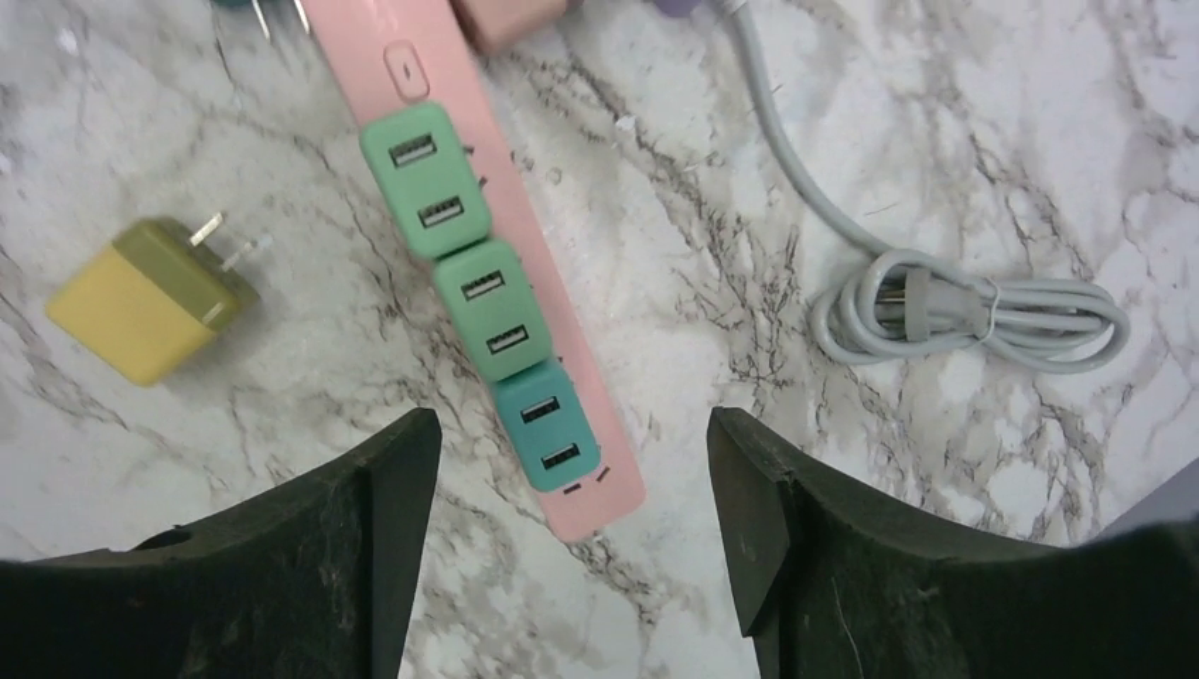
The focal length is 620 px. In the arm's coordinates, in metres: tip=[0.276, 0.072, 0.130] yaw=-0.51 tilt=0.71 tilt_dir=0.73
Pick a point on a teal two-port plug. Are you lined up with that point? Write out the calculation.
Teal two-port plug: at (539, 409)
Where the gripper would land if lowered straight down: (540, 372)
Offset right in the picture ≈ -0.001 m
Offset up in the picture ≈ -0.012 m
Picture right, in the arm's axes = (cos(yaw), sin(yaw)) = (cos(-0.51), sin(-0.51)) = (0.873, -0.488)
Picture up, in the arm's axes = (-sin(yaw), cos(yaw)) = (0.488, 0.873)
Move = offset right · picture right + offset up · picture up = -0.001 · (0.873, -0.488) + (-0.012) · (0.488, 0.873) = (-0.007, -0.010) m
Target = tip + move = (0.276, 0.072) + (-0.007, -0.010) = (0.269, 0.062) m
Distance to move = √((-0.007)² + (-0.010)²) = 0.012 m
Lined up (within 0.02 m)? 0.012 < 0.02, so yes
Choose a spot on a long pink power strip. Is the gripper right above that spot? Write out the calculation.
Long pink power strip: at (393, 43)
Where the gripper would land if lowered straight down: (540, 372)
Offset right in the picture ≈ -0.038 m
Offset up in the picture ≈ 0.103 m
Picture right, in the arm's axes = (cos(yaw), sin(yaw)) = (cos(-0.51), sin(-0.51)) = (0.873, -0.488)
Picture up, in the arm's axes = (-sin(yaw), cos(yaw)) = (0.488, 0.873)
Move = offset right · picture right + offset up · picture up = -0.038 · (0.873, -0.488) + 0.103 · (0.488, 0.873) = (0.017, 0.108) m
Target = tip + move = (0.276, 0.072) + (0.017, 0.108) = (0.293, 0.180) m
Distance to move = √(0.017² + 0.108²) = 0.109 m
Lined up (within 0.02 m)? 0.109 ≥ 0.02, so no
